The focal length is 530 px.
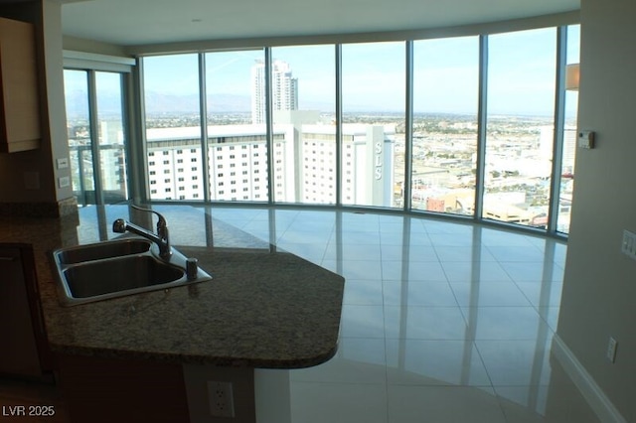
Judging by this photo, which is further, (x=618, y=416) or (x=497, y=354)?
(x=497, y=354)

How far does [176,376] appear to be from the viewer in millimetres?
1641

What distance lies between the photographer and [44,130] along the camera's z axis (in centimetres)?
352

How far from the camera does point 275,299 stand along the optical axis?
194 cm

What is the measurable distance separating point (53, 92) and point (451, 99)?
17.5 ft

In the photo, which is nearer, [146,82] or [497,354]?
[497,354]

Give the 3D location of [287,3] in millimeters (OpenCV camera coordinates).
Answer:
(-311, -2137, 5434)

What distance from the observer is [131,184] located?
29.8 ft

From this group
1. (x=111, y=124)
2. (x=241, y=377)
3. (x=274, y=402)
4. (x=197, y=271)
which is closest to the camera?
(x=241, y=377)

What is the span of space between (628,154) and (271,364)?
2.05 meters

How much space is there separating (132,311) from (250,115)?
23.4 ft

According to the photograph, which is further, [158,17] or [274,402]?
[158,17]

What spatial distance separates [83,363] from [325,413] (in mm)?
1449

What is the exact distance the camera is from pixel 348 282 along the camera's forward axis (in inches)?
191

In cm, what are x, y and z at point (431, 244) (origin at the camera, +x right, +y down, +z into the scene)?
(133, 39, 621)

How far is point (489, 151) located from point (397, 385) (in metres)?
4.90

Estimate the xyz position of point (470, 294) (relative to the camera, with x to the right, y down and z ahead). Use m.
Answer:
(1.31, 0.71, 4.54)

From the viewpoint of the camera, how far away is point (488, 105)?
7051 mm

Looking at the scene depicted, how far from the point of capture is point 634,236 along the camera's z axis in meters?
2.43

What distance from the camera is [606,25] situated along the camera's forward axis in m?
2.79

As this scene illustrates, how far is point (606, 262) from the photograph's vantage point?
275cm

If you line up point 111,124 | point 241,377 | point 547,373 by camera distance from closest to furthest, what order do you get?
1. point 241,377
2. point 547,373
3. point 111,124

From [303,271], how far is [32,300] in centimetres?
159
